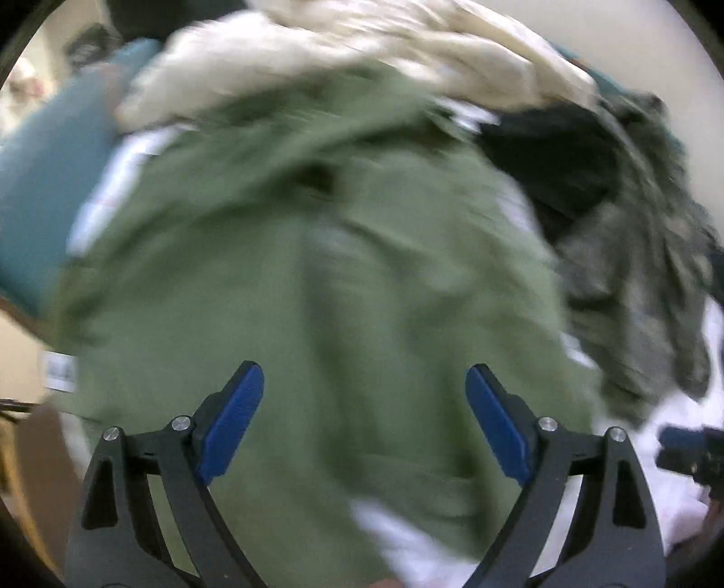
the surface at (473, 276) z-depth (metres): 0.213
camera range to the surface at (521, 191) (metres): 0.294
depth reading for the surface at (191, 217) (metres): 0.231
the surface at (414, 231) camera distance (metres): 0.224
